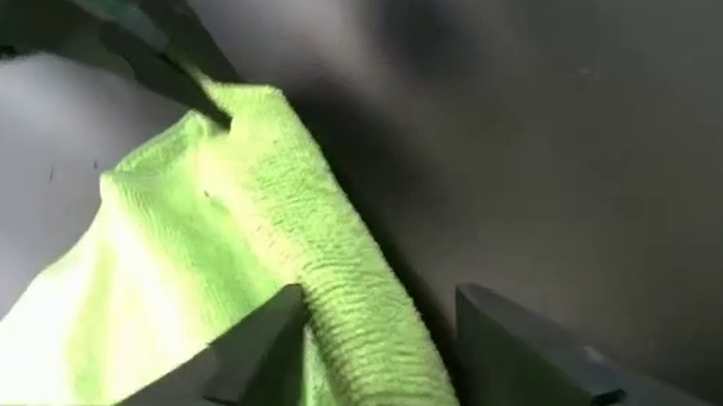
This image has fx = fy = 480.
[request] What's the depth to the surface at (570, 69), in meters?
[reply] 0.116 m
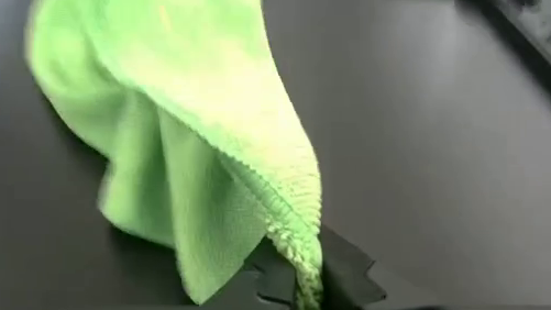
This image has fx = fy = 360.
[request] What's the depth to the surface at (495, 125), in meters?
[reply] 0.337 m
